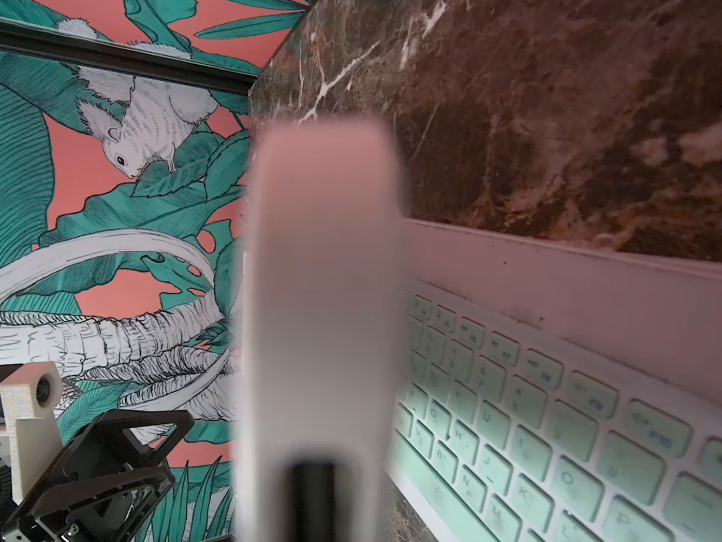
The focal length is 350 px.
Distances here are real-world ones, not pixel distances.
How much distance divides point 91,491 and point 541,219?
0.300m

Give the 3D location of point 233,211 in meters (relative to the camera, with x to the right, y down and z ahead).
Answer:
(-0.269, -0.114, 0.703)

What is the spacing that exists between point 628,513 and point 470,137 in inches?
6.34

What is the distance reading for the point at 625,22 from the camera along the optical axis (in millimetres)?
144

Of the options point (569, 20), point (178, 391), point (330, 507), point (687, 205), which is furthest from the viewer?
point (178, 391)

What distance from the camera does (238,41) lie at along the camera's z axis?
1.753 feet

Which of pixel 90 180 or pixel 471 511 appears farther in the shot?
pixel 90 180

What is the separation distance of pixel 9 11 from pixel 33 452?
60.2 cm

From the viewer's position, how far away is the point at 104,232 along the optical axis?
1.928 ft

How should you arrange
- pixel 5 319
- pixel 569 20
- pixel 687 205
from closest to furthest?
pixel 687 205, pixel 569 20, pixel 5 319

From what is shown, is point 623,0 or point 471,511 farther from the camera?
point 471,511

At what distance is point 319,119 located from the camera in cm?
36.8

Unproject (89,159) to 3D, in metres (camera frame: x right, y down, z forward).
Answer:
(-0.485, -0.186, 0.564)

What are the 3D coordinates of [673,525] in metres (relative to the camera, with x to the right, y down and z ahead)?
(0.086, 0.067, 0.108)

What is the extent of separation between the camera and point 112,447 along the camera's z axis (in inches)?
10.12

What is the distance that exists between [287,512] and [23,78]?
2.542 ft

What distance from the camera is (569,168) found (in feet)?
0.519

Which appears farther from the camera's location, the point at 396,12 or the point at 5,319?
the point at 5,319

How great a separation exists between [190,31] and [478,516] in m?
0.632

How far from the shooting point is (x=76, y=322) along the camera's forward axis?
57.9 centimetres

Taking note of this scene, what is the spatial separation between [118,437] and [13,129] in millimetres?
563

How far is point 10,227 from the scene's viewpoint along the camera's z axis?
0.514 metres

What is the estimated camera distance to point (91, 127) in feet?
1.839
